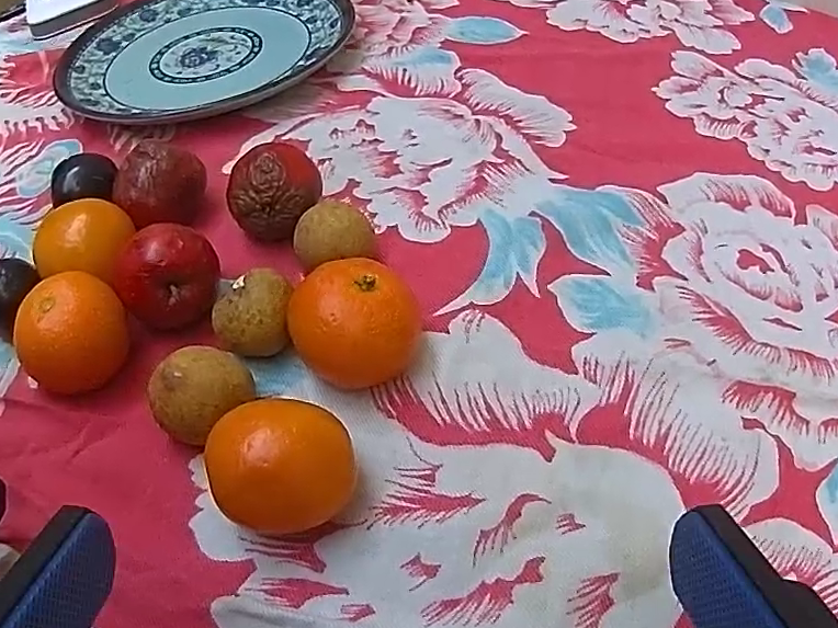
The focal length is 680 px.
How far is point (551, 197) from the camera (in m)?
0.230
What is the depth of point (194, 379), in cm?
15.9
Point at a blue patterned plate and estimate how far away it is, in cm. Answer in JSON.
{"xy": [202, 47], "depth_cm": 30.9}
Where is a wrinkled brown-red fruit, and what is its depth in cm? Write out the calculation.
Location: (274, 181)
Edges: (242, 227), (301, 149)
Size in pixels = √((301 - 242)² + (227 - 149)²) = 98 px
Physical size ≈ 3.0 cm
Distance = focal length × physical size / size in pixels = 680 × 3.0 / 98 = 20.8 cm
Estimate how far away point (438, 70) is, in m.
0.289
